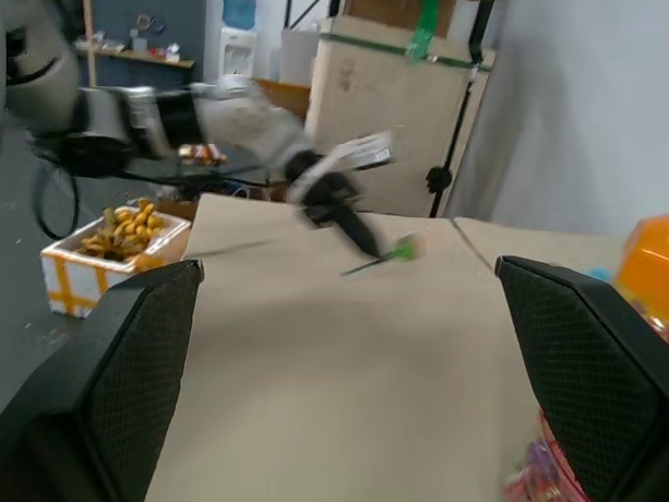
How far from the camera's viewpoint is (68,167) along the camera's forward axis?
0.37 metres

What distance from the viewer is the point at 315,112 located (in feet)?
3.39

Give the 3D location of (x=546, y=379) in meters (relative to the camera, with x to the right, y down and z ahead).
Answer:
(0.040, 0.025, 0.082)

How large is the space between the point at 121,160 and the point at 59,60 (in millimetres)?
98

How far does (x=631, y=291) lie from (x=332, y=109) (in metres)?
0.92

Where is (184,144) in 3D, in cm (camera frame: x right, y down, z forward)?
(-14.1, -10.1, 40.3)

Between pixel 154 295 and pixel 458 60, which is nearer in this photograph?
pixel 154 295

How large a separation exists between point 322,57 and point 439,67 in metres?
0.28

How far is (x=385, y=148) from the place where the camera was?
399 millimetres

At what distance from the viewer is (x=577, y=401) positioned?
7.2 cm

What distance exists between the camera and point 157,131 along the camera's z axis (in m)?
0.38

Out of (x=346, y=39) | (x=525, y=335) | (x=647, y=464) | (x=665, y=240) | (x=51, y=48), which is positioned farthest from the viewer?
(x=346, y=39)

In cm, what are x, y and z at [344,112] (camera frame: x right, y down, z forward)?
(2.4, -33.6, 103.8)

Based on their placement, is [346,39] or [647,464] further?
[346,39]

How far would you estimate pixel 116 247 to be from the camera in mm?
1228

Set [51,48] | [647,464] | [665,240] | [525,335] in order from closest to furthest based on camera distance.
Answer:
[647,464], [525,335], [665,240], [51,48]

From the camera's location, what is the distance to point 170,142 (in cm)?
39.2

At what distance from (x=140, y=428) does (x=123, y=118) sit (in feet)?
1.21

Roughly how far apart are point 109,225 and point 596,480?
1369mm

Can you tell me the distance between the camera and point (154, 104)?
38.0cm

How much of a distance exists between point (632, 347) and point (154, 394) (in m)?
0.08

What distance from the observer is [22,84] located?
0.931 feet
